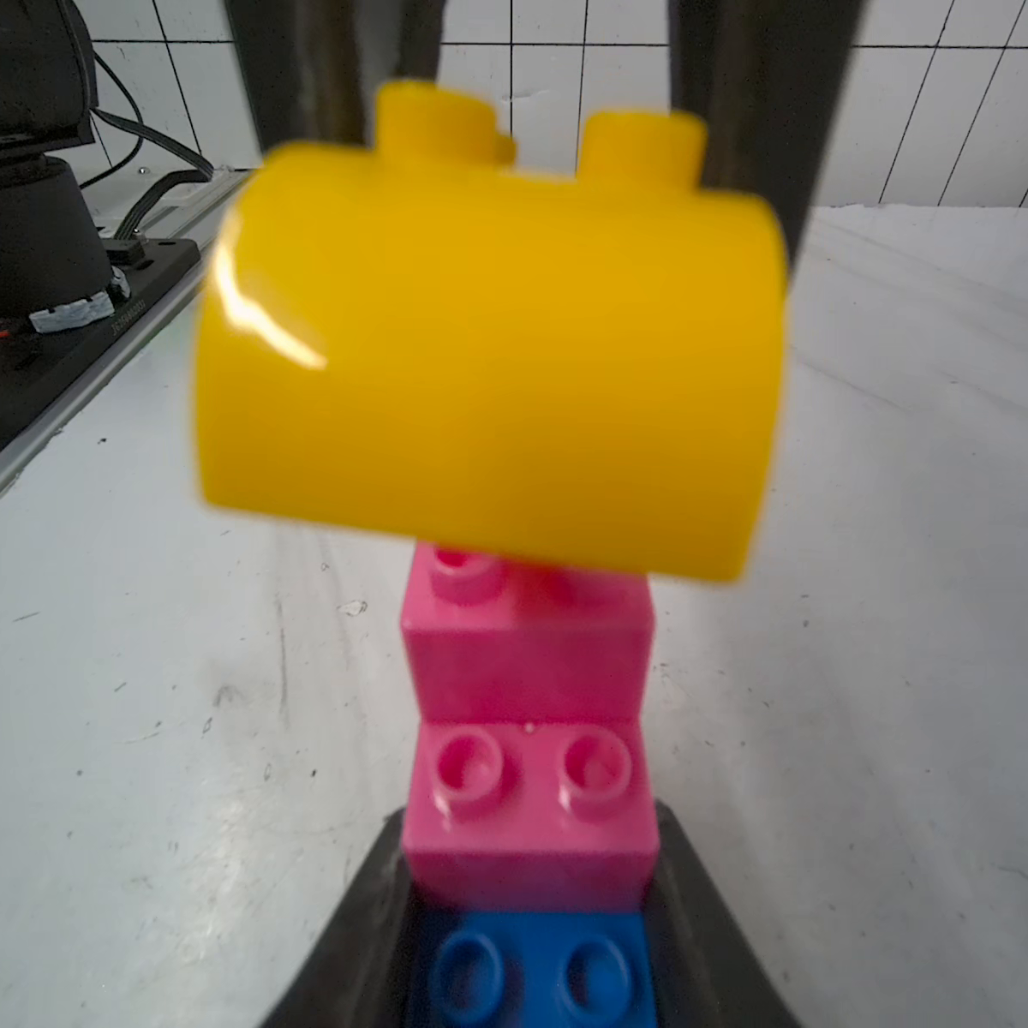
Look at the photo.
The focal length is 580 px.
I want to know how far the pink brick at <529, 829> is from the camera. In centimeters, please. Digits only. 6.6
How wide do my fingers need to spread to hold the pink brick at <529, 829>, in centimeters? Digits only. 2.9
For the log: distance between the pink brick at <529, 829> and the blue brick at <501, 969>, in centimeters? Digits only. 1.7
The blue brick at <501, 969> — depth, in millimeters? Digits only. 68
